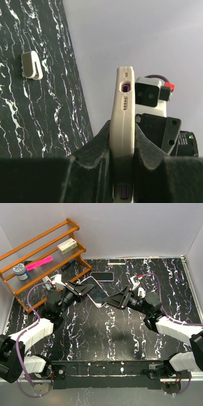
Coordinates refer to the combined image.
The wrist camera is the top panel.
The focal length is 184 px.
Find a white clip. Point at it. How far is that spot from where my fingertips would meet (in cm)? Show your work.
Where the fingertips would meet: pixel (122, 125), depth ≈ 14.9 cm
White clip: pixel (31, 65), depth ≈ 41.6 cm
Ahead = object depth - fingertip depth = 41.6 - 14.9 = 26.7 cm
Right of the fingertips ≈ -21.2 cm
Down from the fingertips ≈ -10.5 cm
Total distance = √(ahead² + right² + down²) = √(26.7² + (-21.2)² + (-10.5)²) = 35.7 cm
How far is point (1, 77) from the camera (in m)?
0.353
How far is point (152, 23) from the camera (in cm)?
72.3
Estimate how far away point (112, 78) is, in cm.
77.3
